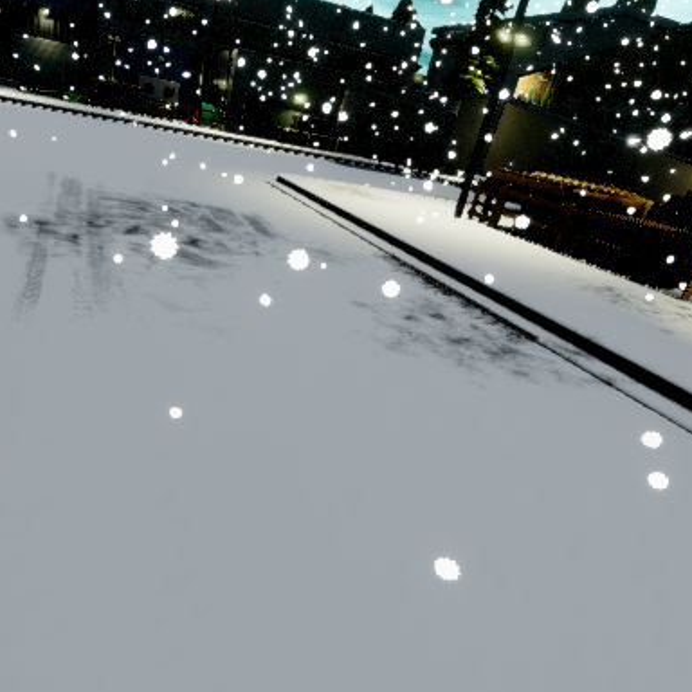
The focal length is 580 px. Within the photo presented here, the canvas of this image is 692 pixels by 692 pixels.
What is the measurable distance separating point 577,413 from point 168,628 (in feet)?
15.9

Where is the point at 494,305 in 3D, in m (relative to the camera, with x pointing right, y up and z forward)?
(2.25, 0.62, 9.40)

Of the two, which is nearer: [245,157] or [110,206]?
[110,206]

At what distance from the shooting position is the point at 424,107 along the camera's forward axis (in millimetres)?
34371

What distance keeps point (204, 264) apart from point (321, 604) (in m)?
6.19

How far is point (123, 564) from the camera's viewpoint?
2.71m

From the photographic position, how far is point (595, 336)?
26.4 ft

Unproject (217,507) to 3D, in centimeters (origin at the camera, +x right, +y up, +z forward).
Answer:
(-77, -96, 332)

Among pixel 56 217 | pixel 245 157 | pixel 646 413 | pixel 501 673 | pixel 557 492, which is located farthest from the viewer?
pixel 245 157

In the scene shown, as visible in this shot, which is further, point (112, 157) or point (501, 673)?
point (112, 157)

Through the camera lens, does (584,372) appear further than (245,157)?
No

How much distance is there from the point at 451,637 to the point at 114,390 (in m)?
2.88

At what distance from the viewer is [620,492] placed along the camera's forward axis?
4771mm

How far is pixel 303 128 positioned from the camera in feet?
126

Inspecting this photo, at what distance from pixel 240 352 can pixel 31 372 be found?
6.32 feet

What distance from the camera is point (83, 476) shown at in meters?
3.24

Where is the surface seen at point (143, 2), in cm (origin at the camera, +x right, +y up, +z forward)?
(-1433, 2401, 3935)

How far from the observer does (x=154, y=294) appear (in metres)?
6.45

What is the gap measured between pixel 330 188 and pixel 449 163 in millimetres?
8346

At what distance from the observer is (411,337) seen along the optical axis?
23.6ft

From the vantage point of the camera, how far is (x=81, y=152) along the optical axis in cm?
1646

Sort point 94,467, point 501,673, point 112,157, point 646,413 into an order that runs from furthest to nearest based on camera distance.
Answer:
point 112,157, point 646,413, point 94,467, point 501,673

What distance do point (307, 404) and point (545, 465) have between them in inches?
77.6
